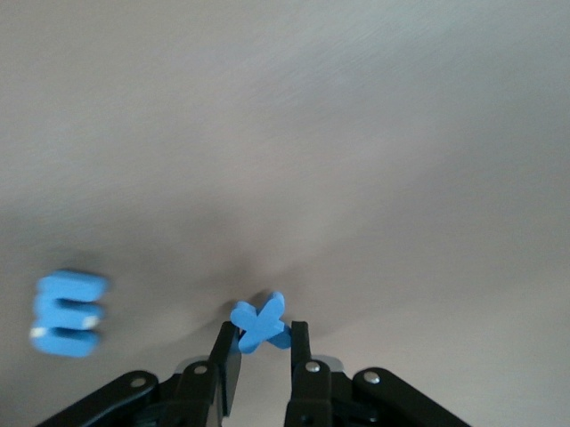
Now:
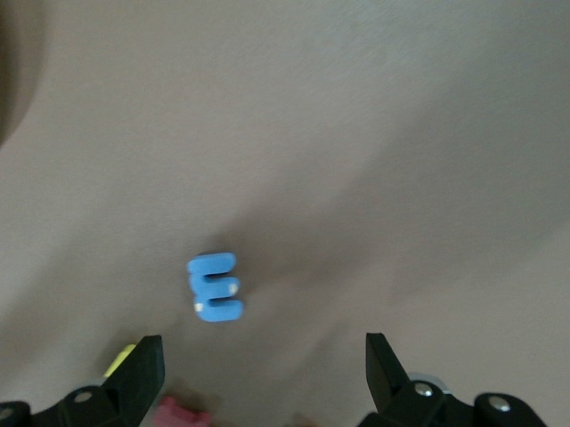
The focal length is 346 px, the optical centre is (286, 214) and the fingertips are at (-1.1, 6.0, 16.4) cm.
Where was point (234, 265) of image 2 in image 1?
[101, 294]
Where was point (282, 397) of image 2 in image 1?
out of view
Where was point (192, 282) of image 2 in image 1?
[38, 302]
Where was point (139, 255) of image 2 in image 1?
out of view
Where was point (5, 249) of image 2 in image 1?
out of view
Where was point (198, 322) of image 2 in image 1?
[27, 350]
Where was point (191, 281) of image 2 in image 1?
[36, 300]
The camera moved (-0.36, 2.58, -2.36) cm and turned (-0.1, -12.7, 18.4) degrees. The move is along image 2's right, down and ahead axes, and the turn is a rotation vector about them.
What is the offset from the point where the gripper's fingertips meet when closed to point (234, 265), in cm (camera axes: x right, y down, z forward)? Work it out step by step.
Same point in image 1: (101, 294)
Lens distortion: small
With the camera's turn undone = (101, 294) rotated by (0.1, 12.7, -18.4) degrees = (220, 326)
Parallax in y = 326 - 265 = 61 px
Pixels from centre = 326 - 214 = 112 px
Depth = (focal length * move down - pixels from centre * move ahead) / parallax = (346 * 2.58 - 112 * (-2.36)) / 61 = (892.68 - (-264.32)) / 61 = 1157 / 61 = 19.0 cm
Right of the camera = (x - centre x) * depth / focal length = (234 - 286) * 19.0 / 346 = -2.9 cm
Down from the camera = (y - centre y) * depth / focal length = (265 - 214) * 19.0 / 346 = 2.8 cm
Offset = (right, down, depth) - fingertips = (-2.9, 2.8, 19.0) - (-1.1, 6.0, 16.4) = (-1.8, -3.2, 2.6) cm
Between the fingers? no
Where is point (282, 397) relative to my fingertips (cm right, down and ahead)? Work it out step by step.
Same point in image 1: out of view, so can't triangulate
Depth by eye: about 20.2 cm
Right of the camera = (x - centre x) * depth / focal length = (282 - 286) * 20.2 / 346 = -0.2 cm
Down from the camera = (y - centre y) * depth / focal length = (397 - 214) * 20.2 / 346 = 10.7 cm
Offset = (right, down, depth) - fingertips = (-0.2, 10.7, 20.2) - (-1.1, 6.0, 16.4) = (0.9, 4.7, 3.8) cm
Between the fingers? no
